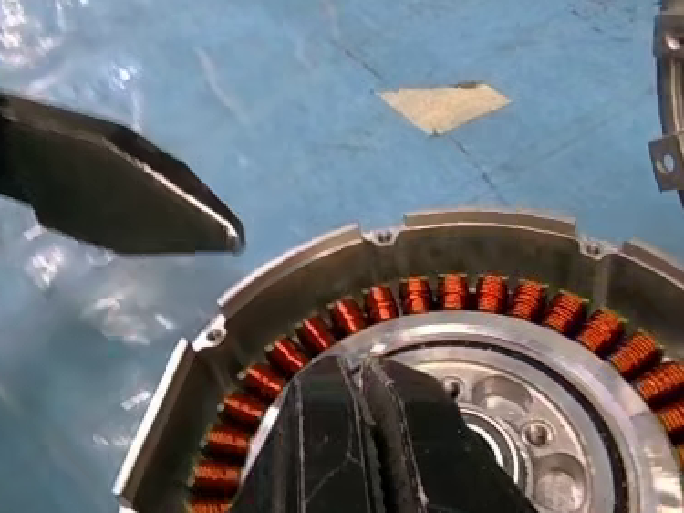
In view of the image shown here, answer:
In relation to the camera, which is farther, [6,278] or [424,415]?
[6,278]

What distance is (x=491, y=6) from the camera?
9.04 inches

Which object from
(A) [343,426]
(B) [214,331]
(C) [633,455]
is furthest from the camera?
(B) [214,331]

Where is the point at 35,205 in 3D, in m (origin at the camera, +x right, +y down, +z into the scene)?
(-0.068, -0.011, 0.154)

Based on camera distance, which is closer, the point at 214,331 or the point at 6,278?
the point at 214,331

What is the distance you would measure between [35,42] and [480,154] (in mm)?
192

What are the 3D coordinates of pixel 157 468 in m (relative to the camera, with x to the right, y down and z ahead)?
(-0.028, 0.032, 0.107)

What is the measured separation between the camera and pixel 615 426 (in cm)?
10.2

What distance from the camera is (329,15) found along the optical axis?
9.71 inches

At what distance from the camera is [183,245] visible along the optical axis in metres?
0.135

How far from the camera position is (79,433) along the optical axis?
15.1 cm

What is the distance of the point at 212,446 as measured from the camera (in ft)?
0.366

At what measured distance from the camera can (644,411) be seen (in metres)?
0.103

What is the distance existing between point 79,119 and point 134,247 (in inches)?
1.06

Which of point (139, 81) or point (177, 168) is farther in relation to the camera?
point (139, 81)

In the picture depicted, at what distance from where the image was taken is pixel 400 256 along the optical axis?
130 millimetres

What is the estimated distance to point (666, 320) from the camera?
11.5cm

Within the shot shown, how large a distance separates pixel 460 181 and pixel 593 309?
6.4cm

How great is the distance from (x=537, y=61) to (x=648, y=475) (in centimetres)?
13.8

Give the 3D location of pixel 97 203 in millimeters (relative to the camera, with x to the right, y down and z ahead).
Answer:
(-49, -11, 141)

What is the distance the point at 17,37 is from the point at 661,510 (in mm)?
287

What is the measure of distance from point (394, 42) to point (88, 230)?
121 mm

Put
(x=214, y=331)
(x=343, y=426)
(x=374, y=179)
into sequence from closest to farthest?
1. (x=343, y=426)
2. (x=214, y=331)
3. (x=374, y=179)
